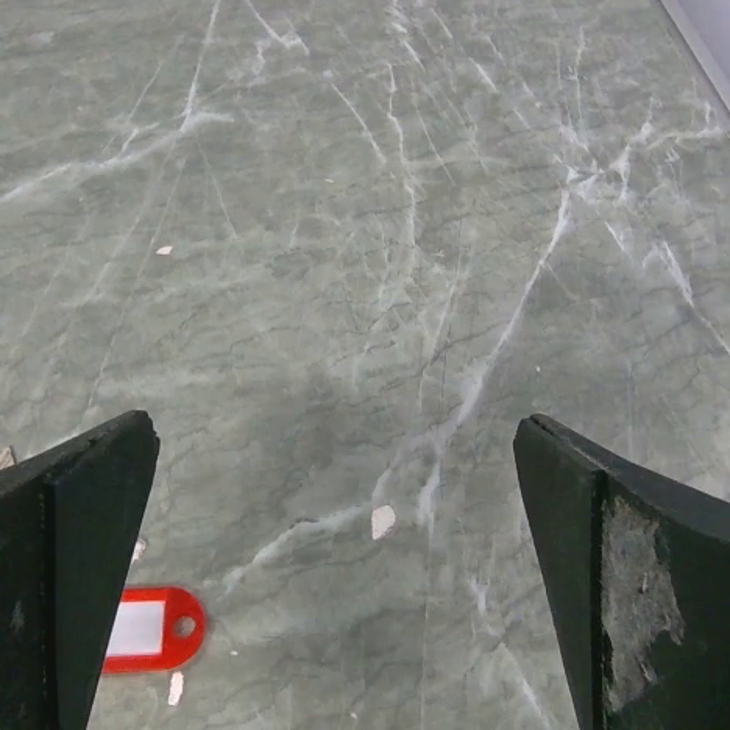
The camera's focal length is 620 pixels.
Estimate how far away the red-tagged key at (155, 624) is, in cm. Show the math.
True span ~ 2.2 cm
Opposite edges: (155, 587), (155, 669)
Apparent span = 669 - 587 = 82 px
Depth = focal length * true span / apparent span = 620 * 2.2 / 82 = 16.6 cm
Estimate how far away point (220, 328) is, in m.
0.226
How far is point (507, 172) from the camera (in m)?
0.274
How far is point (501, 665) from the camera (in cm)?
17.8
